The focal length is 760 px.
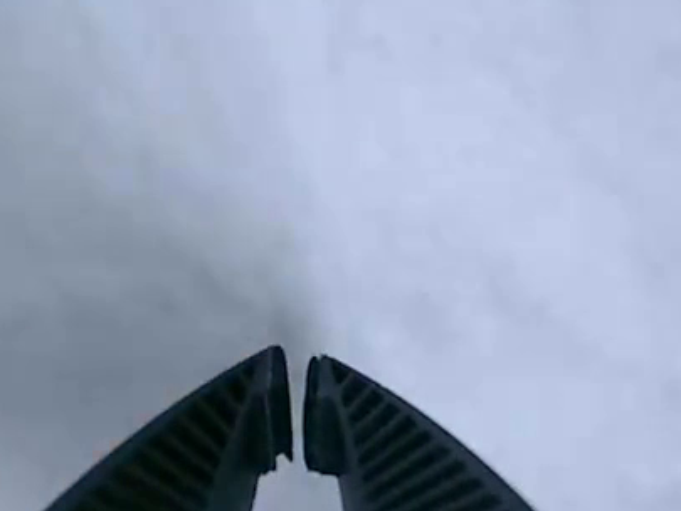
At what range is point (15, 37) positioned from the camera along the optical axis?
5.24 inches

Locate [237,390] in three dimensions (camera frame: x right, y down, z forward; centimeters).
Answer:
(-1.7, 2.2, 12.3)

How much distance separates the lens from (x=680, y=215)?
150 millimetres

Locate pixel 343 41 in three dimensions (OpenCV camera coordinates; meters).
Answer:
(0.001, -0.038, 0.136)

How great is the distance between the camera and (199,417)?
0.368 feet

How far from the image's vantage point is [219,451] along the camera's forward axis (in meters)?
0.106

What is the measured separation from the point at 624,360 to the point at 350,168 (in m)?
0.070

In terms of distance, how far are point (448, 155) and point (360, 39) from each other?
0.088 feet

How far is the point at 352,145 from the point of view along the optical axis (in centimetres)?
14.2

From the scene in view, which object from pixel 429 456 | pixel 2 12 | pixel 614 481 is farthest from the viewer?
pixel 614 481

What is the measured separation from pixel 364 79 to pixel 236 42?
2.4cm

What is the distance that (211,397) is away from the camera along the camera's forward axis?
0.117 metres

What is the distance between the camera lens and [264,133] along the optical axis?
0.460 feet

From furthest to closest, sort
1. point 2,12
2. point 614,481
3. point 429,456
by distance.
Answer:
point 614,481 → point 2,12 → point 429,456

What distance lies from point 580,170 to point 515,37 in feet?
0.092

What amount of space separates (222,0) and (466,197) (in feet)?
0.188

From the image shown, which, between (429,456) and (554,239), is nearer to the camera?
(429,456)

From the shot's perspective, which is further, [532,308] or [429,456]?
[532,308]

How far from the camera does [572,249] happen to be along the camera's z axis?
0.151m

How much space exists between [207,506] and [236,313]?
0.059 meters

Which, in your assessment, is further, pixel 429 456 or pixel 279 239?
pixel 279 239

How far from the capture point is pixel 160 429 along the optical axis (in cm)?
10.7

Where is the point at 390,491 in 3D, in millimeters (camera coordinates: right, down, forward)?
(6, 30, 97)
